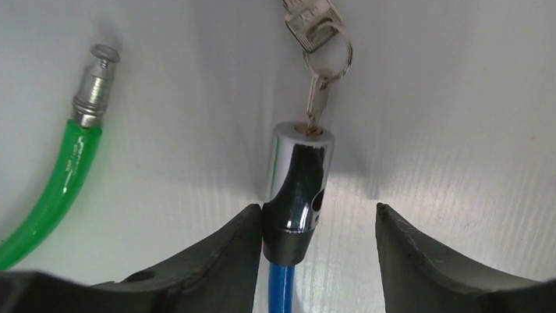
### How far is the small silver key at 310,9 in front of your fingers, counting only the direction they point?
4.2cm

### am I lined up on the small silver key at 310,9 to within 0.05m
nope

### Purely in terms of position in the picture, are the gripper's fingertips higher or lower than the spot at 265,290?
higher

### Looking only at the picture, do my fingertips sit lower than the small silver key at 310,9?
yep

